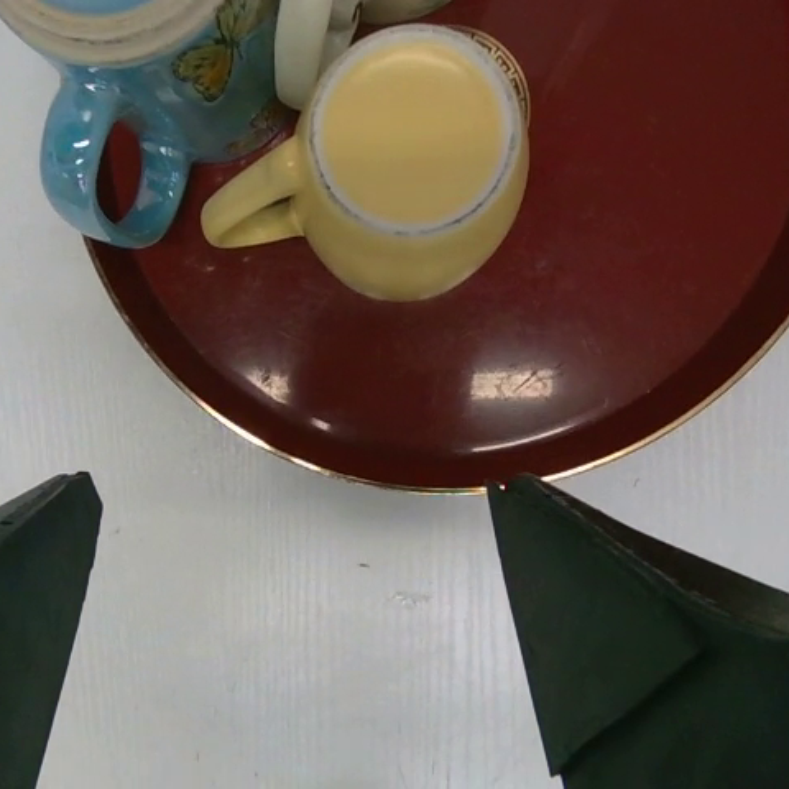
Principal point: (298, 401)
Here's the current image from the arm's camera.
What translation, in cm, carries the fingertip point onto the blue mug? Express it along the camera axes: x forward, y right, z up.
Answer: 4.5, -3.6, 11.1
